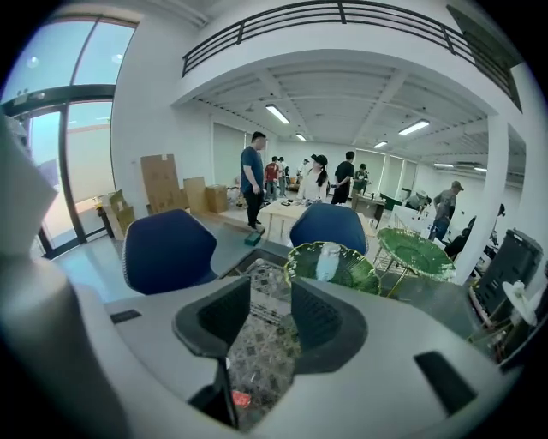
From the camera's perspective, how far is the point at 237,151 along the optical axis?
4.221 m

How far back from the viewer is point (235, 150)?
4101 millimetres

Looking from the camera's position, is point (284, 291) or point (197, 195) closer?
point (284, 291)

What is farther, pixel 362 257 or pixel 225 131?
pixel 225 131

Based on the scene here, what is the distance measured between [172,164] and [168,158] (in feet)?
0.500

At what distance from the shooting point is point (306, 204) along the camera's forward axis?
194.9 centimetres

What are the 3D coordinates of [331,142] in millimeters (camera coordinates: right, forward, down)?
(2707, 5201, -3406)

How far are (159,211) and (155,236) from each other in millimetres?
2367

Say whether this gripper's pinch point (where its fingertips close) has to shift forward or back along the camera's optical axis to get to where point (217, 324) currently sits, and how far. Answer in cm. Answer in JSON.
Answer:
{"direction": "back", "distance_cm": 5.3}

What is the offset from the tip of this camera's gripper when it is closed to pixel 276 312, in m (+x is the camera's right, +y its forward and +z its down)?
(0.018, 0.222, 0.228)

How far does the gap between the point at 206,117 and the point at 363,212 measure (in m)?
5.031

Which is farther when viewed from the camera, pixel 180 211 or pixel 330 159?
pixel 330 159

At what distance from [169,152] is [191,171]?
2.374 feet

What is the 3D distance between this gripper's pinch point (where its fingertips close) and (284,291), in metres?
0.358

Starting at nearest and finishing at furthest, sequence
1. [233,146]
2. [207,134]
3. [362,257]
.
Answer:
[362,257] → [207,134] → [233,146]

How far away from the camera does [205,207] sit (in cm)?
333.8

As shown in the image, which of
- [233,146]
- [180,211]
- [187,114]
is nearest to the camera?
[180,211]

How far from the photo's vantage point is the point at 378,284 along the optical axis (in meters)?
0.200

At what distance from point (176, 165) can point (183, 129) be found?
857 millimetres

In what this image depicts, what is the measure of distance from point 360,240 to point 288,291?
0.506m

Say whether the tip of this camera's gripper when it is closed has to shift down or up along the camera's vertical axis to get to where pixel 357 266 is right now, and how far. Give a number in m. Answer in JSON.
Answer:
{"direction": "down", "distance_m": 0.065}

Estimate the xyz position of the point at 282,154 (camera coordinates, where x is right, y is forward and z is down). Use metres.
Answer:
(0.492, 6.072, -3.079)

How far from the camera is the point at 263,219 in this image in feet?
9.432

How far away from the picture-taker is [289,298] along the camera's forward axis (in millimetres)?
375

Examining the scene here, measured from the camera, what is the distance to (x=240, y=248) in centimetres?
171.0

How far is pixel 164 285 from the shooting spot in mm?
471

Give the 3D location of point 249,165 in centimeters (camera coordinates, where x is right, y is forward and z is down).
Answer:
(-35.1, 184.1, -77.0)
